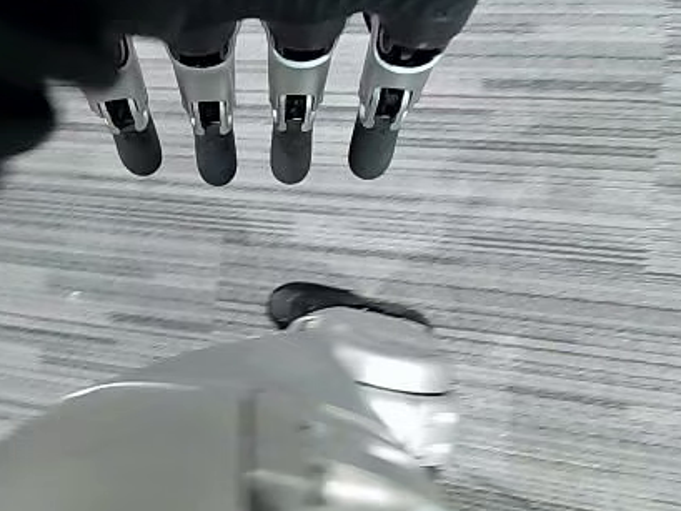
Give me the depth of the point at (32,257). 25.1 inches
Estimate depth: the point at (70,411). 6.2 inches
Work out whether the point at (122,19) or the point at (258,483) is the more distant one. the point at (258,483)
How much more remote from the camera is the point at (190,233) than the point at (433,55)? 19.8 inches
Work out how far the point at (205,57) is from the camera's viewpoint. 5.1 inches
If you measured straight from the point at (205,57) to the point at (32,257) with a ruler, what would you get? 24.9 inches
